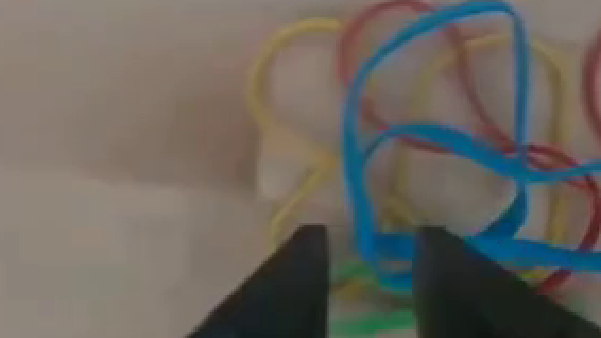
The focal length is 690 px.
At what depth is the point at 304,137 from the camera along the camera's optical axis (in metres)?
0.166

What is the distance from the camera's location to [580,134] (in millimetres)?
162

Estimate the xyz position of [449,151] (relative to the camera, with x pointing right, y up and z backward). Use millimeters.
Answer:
(36, 4, -165)

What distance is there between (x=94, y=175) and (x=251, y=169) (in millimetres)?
39

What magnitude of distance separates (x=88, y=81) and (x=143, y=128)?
1.7 centimetres

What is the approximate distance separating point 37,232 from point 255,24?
0.078 meters

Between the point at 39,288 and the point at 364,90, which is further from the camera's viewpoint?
the point at 39,288

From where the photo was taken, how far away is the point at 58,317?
0.184 m

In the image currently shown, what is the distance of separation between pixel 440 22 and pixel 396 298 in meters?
0.069

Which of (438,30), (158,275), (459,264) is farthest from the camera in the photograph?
(158,275)

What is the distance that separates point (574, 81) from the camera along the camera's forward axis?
159mm

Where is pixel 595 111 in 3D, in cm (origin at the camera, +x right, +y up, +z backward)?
(6.9, 1.4, -16.0)

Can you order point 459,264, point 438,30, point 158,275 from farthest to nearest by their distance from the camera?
1. point 158,275
2. point 438,30
3. point 459,264

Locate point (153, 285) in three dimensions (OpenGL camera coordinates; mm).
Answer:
(-38, -30, -180)

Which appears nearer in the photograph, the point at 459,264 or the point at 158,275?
the point at 459,264

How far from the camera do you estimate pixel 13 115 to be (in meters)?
0.169

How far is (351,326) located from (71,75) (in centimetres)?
9.3

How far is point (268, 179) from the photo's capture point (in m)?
0.170

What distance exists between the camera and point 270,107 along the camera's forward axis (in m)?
0.165

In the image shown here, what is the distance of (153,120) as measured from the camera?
167mm

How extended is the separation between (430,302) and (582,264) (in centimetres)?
8.3

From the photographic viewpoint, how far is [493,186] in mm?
166
